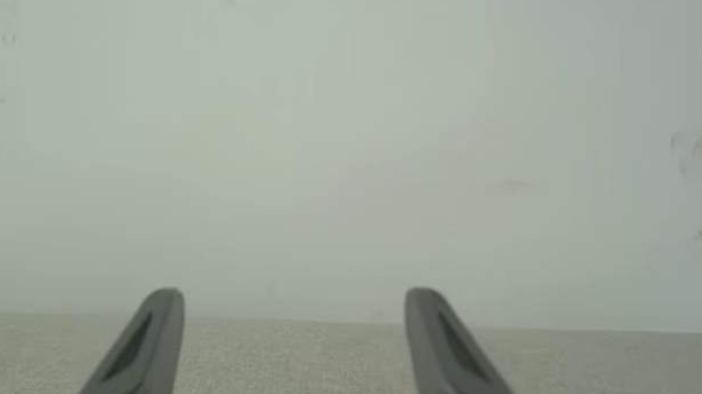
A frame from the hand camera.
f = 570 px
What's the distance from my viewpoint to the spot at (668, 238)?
62.5 cm
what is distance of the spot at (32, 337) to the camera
44.3 cm
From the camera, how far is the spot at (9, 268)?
68.4 cm
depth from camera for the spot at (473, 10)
58.0 cm
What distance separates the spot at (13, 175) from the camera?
65.1 cm
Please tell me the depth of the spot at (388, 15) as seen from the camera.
58.5 cm
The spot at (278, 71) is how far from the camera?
60.4 cm
